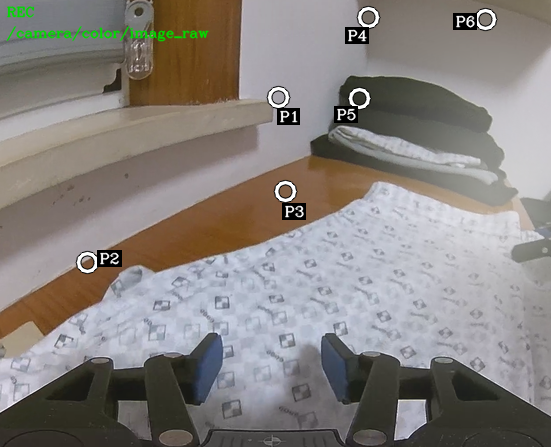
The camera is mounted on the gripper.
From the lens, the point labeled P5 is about 0.578 m away.
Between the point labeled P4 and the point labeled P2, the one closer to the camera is the point labeled P2.
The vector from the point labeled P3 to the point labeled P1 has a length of 0.148 m.
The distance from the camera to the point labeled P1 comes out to 0.459 m.
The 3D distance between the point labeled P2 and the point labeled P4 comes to 0.818 m.
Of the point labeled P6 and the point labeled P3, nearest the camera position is the point labeled P3.
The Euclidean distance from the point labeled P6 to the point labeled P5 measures 0.461 m.
